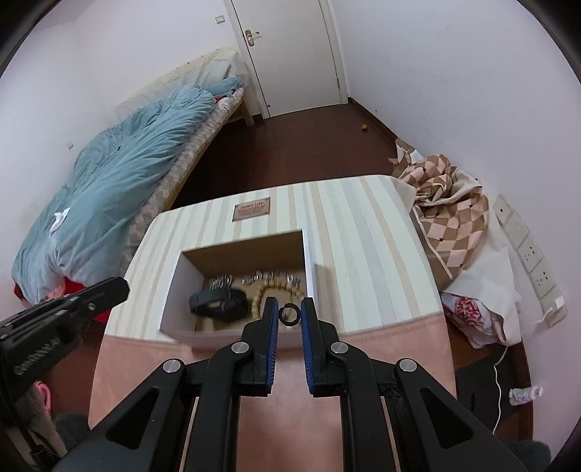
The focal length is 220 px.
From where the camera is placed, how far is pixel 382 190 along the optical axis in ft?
1.234

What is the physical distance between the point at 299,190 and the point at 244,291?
233 millimetres

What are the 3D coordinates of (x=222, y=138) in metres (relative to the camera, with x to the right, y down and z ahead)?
(-0.685, -1.111, 2.038)

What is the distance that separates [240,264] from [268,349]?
23.4 centimetres

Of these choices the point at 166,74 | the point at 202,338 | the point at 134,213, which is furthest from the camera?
the point at 166,74

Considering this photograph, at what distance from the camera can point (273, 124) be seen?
1947mm

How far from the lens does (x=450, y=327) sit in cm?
55.1

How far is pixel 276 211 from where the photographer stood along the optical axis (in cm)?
40.1

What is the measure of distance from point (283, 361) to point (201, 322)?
0.130 metres

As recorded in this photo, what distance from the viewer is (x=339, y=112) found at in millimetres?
1855

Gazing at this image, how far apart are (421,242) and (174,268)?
64.3cm

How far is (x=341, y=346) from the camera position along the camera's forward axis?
0.080 m

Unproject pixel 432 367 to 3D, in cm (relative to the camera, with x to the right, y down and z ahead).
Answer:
(15.9, 13.4, 18.5)

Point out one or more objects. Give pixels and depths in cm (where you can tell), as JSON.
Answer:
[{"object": "black band", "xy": [218, 303]}, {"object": "white cardboard box", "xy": [174, 287], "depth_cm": 25.8}, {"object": "pink mat", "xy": [399, 345], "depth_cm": 21.3}, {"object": "small dark ring", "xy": [289, 315]}, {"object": "beaded bracelet", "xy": [261, 291]}, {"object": "door", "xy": [291, 55], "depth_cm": 157.3}]

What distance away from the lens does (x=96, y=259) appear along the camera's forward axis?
0.372 meters

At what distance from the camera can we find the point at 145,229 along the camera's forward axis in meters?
0.555

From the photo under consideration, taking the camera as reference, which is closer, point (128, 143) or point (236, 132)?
point (128, 143)

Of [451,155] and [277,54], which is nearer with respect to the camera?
[451,155]
